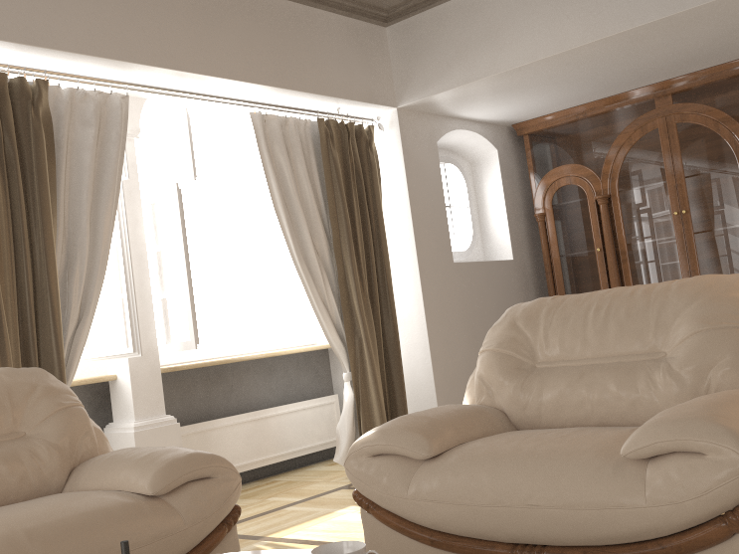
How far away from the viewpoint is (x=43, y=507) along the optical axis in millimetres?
2514

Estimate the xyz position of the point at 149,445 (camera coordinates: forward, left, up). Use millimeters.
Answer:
(4616, 1156, -884)

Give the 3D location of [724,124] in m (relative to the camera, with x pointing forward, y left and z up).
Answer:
(5.94, -2.37, 1.02)

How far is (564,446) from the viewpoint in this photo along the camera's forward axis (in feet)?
8.18

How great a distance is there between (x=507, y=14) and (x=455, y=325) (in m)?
2.06

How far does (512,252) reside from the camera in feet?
22.2

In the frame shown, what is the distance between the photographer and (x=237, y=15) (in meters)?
4.86

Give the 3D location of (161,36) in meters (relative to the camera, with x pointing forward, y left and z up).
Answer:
(4.43, 1.05, 1.22)

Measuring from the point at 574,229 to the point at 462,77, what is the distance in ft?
5.67

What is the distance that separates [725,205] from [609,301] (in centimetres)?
336

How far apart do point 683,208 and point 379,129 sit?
2.17 m

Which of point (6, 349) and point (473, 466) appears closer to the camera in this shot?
point (473, 466)

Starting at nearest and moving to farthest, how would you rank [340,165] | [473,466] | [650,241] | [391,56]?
[473,466]
[340,165]
[391,56]
[650,241]

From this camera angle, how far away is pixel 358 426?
5.36 metres

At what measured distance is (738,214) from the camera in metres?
5.91

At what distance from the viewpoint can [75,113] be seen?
4209 millimetres

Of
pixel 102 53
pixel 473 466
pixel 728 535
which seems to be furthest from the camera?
pixel 102 53

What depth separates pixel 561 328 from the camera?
3082 millimetres

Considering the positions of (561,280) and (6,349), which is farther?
(561,280)

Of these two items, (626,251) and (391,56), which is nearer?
(391,56)

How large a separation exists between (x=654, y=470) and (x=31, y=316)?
2.71 metres

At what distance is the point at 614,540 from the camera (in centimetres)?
230

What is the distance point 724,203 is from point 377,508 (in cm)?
412
